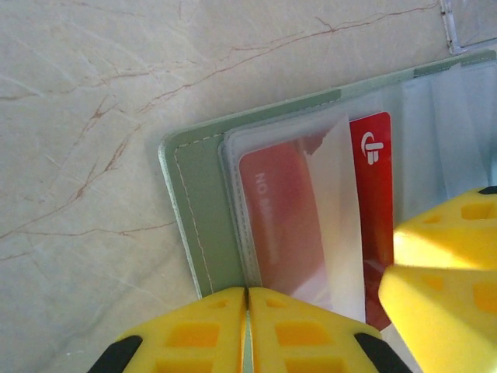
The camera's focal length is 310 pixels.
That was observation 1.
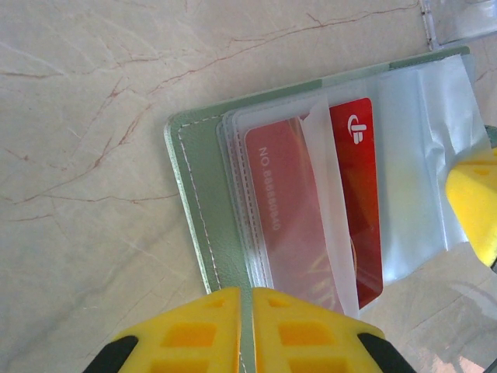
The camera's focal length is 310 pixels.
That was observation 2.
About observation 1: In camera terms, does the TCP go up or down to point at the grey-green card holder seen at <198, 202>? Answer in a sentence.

For the fingers to point right at the grey-green card holder seen at <198, 202>, the wrist-cam view says move up.

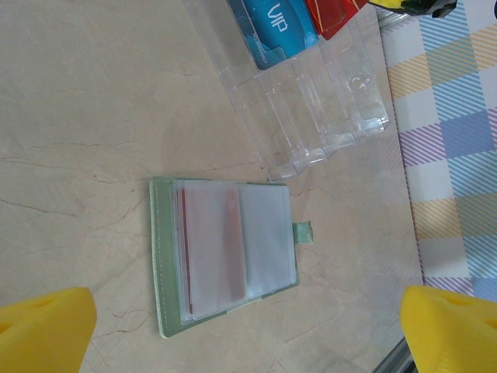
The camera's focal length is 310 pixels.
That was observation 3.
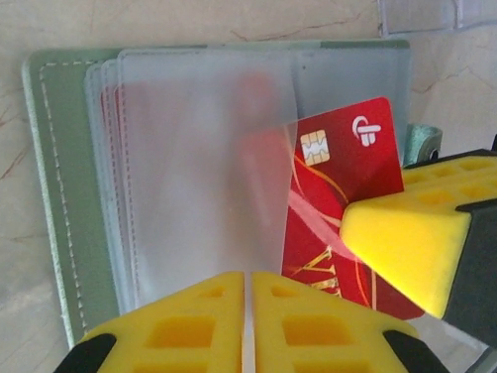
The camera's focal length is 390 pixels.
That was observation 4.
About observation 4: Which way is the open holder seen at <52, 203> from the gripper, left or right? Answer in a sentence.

Compared with the jaws, the open holder seen at <52, 203> is off to the left.

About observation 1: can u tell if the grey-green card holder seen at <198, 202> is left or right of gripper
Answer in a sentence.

To center on the grey-green card holder seen at <198, 202>, the arm must translate left.

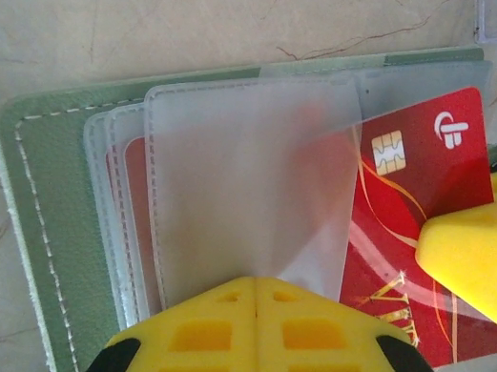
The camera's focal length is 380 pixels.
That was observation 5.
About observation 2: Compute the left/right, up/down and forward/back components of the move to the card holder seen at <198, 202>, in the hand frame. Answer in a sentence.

To touch the card holder seen at <198, 202>, the robot must shift its gripper 1.4 centimeters left, 2.9 centimeters up and 1.1 centimeters forward.

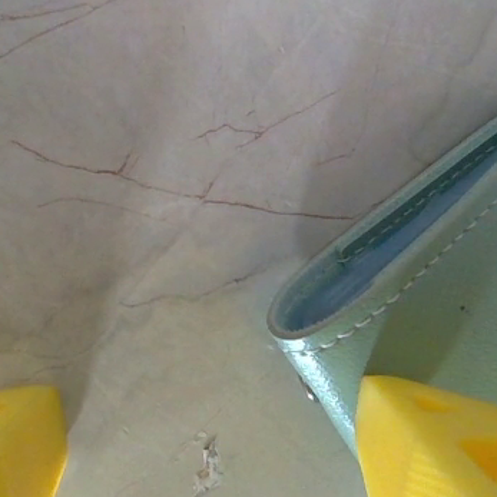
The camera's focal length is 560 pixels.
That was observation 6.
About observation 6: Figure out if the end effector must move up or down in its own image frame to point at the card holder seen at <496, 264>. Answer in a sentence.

For pointing at the card holder seen at <496, 264>, the required shift in the wrist image is up.

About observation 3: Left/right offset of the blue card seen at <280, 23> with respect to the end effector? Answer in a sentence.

For the fingers to line up with the blue card seen at <280, 23>, the hand should shift 3.2 centimeters right.

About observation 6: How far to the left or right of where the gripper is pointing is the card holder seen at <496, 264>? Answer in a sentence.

Measured left/right from the fingertips, the card holder seen at <496, 264> sits 4.9 centimeters right.

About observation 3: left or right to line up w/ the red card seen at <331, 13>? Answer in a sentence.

Horizontally, the red card seen at <331, 13> is offset from the gripper to the right.

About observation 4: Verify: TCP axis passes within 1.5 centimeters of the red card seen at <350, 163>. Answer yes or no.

No.

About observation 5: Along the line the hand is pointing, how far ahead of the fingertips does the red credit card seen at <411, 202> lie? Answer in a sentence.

Along the gripper's pointing direction, the red credit card seen at <411, 202> lies ahead of the fingertips by 2.0 centimeters.

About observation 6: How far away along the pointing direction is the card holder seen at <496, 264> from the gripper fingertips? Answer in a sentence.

Along the tool axis, the card holder seen at <496, 264> sits beyond the tool tip by 1.2 centimeters.

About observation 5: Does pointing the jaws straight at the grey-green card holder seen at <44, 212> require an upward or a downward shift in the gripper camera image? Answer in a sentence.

Aiming the end effector at the grey-green card holder seen at <44, 212> requires, in the camera image, a move up.

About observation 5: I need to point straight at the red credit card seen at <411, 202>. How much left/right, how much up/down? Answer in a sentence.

Pointing the fingers straight at the red credit card seen at <411, 202> calls for a shift of 4.4 centimeters right and 1.4 centimeters up.

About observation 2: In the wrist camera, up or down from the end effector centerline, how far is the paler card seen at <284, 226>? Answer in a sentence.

The up/down offset of the paler card seen at <284, 226> from the tool axis, in the gripper's own frame, is 1.8 centimeters up.

